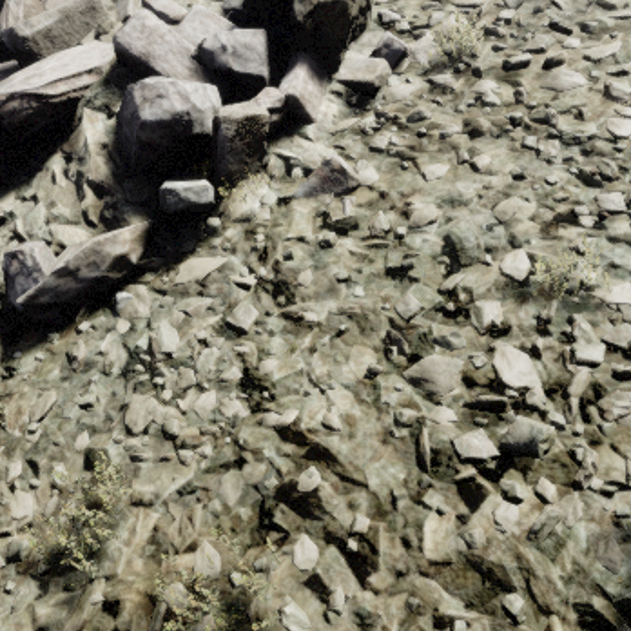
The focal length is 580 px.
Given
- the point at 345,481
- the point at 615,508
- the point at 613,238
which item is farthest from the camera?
the point at 613,238

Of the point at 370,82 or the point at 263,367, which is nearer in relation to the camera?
the point at 263,367

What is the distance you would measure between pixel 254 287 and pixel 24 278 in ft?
4.21

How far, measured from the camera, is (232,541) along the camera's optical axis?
2.27 meters

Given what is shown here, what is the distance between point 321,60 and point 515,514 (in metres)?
3.04

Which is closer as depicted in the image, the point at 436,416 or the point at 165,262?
the point at 436,416

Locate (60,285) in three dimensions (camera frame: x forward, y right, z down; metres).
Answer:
(3.16, -1.42, -0.16)

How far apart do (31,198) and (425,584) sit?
3199 mm

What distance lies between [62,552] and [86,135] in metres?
2.47

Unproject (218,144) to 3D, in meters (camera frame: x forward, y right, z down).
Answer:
(3.39, -0.57, -1.00)

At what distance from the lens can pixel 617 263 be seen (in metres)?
2.71

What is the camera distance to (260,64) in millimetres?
3622

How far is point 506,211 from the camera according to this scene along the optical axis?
302 cm

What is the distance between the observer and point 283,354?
2837mm

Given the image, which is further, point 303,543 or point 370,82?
point 370,82

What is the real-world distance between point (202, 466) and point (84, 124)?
2385mm

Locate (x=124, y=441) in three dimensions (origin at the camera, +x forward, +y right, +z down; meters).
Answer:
(2.75, -0.93, 0.61)

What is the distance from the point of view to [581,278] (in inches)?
106

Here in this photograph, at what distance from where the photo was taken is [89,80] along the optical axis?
12.3 ft

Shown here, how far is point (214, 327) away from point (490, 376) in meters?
1.40

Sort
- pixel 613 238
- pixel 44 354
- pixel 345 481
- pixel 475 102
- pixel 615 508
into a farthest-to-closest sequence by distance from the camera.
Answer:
pixel 475 102
pixel 44 354
pixel 613 238
pixel 345 481
pixel 615 508

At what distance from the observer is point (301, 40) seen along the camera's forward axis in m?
3.72

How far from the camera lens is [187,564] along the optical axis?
234 cm
